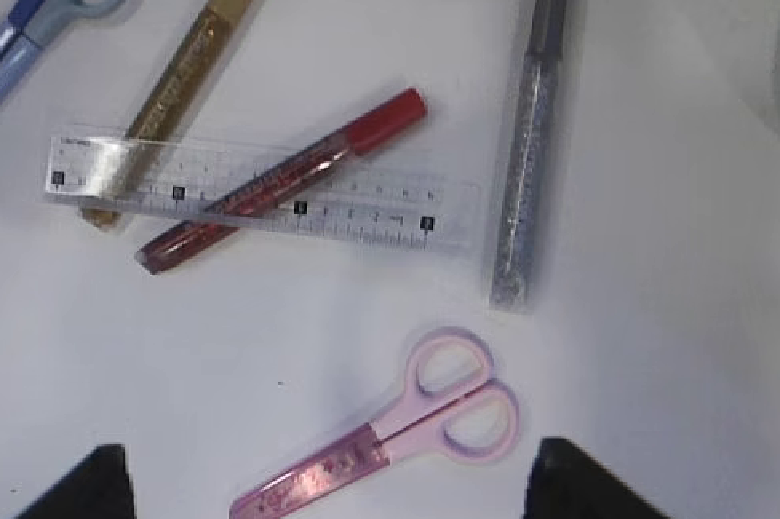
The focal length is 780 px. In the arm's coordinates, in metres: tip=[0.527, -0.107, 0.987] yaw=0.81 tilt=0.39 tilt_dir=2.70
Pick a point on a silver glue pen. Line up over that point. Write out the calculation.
Silver glue pen: pixel (537, 93)
Where the gripper would land: (378, 335)
Gap right in the picture ≈ 0.061 m
Gap up in the picture ≈ 0.094 m
Picture right, in the arm's axes = (cos(yaw), sin(yaw)) = (cos(0.81), sin(0.81)) = (0.689, 0.724)
Picture up, in the arm's axes = (-sin(yaw), cos(yaw)) = (-0.724, 0.689)
Move = gap right × picture right + gap up × picture up = 0.061 × (0.689, 0.724) + 0.094 × (-0.724, 0.689) = (-0.026, 0.109) m
Target = tip + move = (0.527, -0.107) + (-0.026, 0.109) = (0.501, 0.002) m
Length of the move = √((-0.026)² + 0.109²) = 0.112 m
Lined up before moving (within 0.02 m)? 0.112 ≥ 0.02, so no
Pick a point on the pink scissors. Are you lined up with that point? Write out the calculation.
Pink scissors: pixel (416, 420)
Where the gripper would land: (378, 335)
Gap right in the picture ≈ 0.015 m
Gap up in the picture ≈ -0.034 m
Picture right, in the arm's axes = (cos(yaw), sin(yaw)) = (cos(0.81), sin(0.81)) = (0.689, 0.724)
Picture up, in the arm's axes = (-sin(yaw), cos(yaw)) = (-0.724, 0.689)
Move = gap right × picture right + gap up × picture up = 0.015 × (0.689, 0.724) + (-0.034) × (-0.724, 0.689) = (0.035, -0.013) m
Target = tip + move = (0.527, -0.107) + (0.035, -0.013) = (0.562, -0.120) m
Length of the move = √(0.035² + (-0.013)²) = 0.037 m
Lined up (within 0.02 m)? 0.037 ≥ 0.02, so no
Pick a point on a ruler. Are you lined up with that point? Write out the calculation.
Ruler: pixel (366, 205)
Where the gripper would land: (378, 335)
Gap right in the picture ≈ -0.004 m
Gap up in the picture ≈ 0.052 m
Picture right, in the arm's axes = (cos(yaw), sin(yaw)) = (cos(0.81), sin(0.81)) = (0.689, 0.724)
Picture up, in the arm's axes = (-sin(yaw), cos(yaw)) = (-0.724, 0.689)
Move = gap right × picture right + gap up × picture up = -0.004 × (0.689, 0.724) + 0.052 × (-0.724, 0.689) = (-0.040, 0.033) m
Target = tip + move = (0.527, -0.107) + (-0.040, 0.033) = (0.487, -0.074) m
Length of the move = √((-0.040)² + 0.033²) = 0.052 m
Lined up (within 0.02 m)? 0.052 ≥ 0.02, so no
